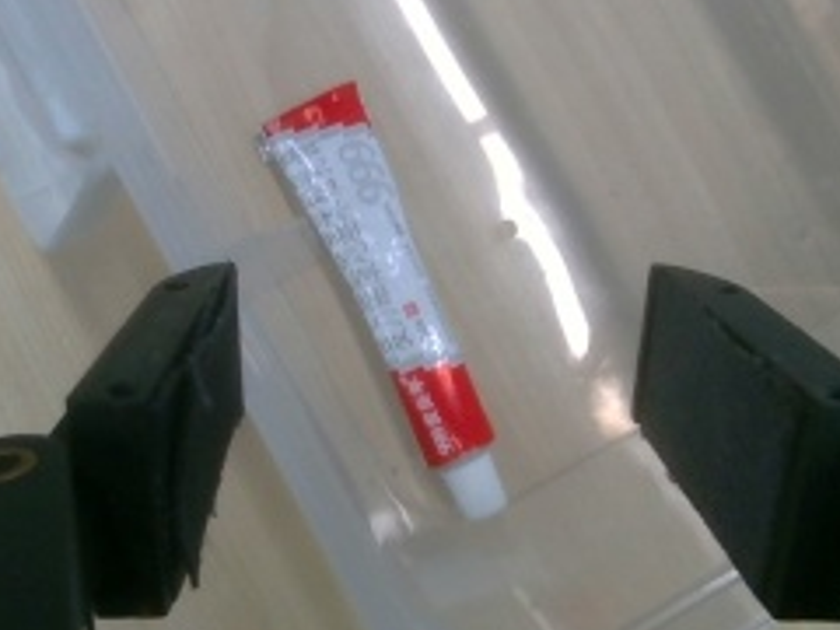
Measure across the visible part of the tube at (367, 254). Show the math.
Actual span ≈ 12.8 cm
Opposite edges: (303, 101), (478, 517)
Apparent span = sqrt((478 - 303)^2 + (517 - 101)^2) = 451 px
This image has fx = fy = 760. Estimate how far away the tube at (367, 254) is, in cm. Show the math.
Distance = focal length * actual span / apparent span = 760 * 12.8 / 451 = 21.6 cm
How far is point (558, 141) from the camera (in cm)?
23.2
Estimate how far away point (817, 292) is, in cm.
23.2
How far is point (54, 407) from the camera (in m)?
0.225
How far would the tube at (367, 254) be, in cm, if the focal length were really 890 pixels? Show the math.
Distance = focal length * actual span / apparent span = 890 * 12.8 / 451 = 25.3 cm
